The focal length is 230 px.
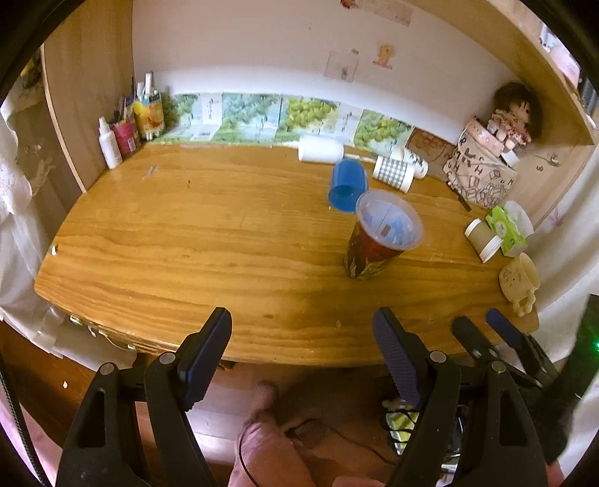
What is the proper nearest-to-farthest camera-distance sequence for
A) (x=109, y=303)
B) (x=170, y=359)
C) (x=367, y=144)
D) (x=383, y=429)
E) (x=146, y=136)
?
(x=170, y=359), (x=109, y=303), (x=146, y=136), (x=367, y=144), (x=383, y=429)

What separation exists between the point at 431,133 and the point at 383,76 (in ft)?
0.732

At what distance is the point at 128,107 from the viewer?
32.6 centimetres

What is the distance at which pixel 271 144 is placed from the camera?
19.32 inches

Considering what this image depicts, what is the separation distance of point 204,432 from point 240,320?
832 millimetres

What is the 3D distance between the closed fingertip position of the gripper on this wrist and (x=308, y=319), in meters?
0.160

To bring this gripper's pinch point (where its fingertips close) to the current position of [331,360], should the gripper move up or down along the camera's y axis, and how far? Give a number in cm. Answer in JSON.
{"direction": "down", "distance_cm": 9.7}

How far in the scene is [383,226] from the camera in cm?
29.2

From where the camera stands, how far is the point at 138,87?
0.340 meters

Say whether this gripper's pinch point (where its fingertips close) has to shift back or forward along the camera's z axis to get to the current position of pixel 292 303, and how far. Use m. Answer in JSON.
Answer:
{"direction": "forward", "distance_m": 0.159}

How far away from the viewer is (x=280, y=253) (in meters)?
0.330

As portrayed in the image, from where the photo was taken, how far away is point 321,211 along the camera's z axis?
1.283 ft

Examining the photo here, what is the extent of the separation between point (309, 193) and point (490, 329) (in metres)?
0.442

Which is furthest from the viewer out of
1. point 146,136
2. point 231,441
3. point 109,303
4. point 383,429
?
point 383,429

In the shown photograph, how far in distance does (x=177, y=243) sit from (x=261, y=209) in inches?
5.77

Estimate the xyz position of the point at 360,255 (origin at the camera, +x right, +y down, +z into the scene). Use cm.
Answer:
(7.5, 0.5, 27.7)

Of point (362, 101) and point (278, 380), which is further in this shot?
point (278, 380)

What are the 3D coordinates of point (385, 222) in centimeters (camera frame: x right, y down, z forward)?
(11.3, -3.8, 28.8)

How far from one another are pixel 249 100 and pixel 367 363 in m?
0.600

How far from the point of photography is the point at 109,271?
261mm

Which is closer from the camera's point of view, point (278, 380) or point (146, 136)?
point (146, 136)

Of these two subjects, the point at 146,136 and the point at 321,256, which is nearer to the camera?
the point at 321,256

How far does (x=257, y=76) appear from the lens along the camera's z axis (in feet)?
1.398

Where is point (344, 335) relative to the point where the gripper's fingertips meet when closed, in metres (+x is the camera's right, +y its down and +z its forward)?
(0.057, 0.073, 0.145)

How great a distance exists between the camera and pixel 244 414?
2.436ft

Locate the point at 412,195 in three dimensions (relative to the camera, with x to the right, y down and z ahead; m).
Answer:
(0.257, -0.127, 0.473)

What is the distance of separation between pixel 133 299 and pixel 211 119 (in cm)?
49.6
